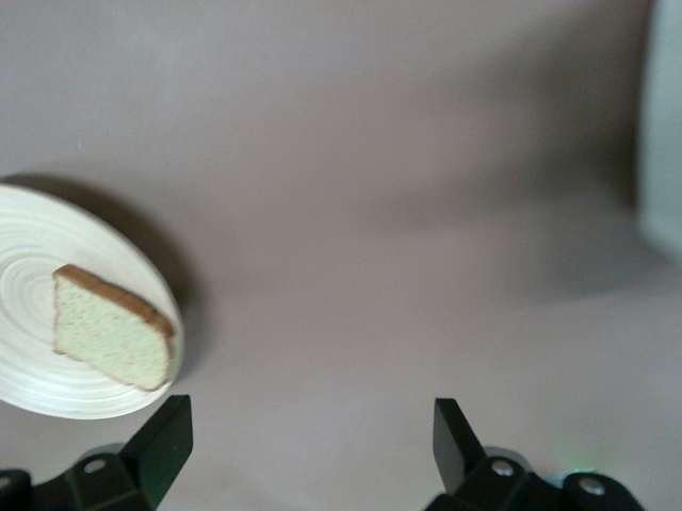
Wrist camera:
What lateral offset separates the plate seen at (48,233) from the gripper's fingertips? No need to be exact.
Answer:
Left by 278 millimetres
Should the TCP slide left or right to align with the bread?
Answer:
Left
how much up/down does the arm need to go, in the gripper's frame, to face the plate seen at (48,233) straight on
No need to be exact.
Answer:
Up by 55 millimetres
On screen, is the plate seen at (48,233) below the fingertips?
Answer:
No
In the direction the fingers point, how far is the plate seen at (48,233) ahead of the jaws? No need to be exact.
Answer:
Around 250 millimetres
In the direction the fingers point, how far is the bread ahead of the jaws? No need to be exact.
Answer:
Around 278 millimetres
